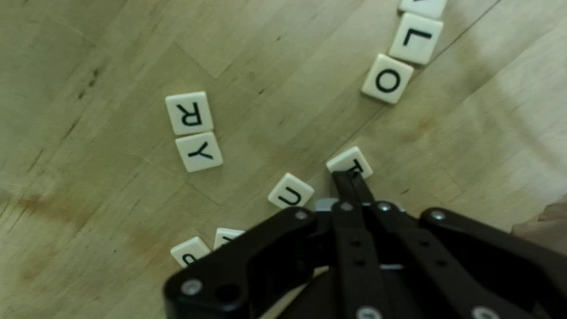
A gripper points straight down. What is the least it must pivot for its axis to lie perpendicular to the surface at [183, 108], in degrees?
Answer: 2
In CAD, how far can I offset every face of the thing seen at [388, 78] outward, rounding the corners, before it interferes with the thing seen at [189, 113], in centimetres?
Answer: 7.2
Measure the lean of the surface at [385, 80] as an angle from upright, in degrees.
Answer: 88
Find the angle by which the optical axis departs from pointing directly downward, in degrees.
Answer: 25
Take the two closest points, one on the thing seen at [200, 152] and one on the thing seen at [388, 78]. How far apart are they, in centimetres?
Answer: 7.4
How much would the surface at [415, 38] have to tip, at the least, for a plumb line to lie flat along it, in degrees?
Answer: 87
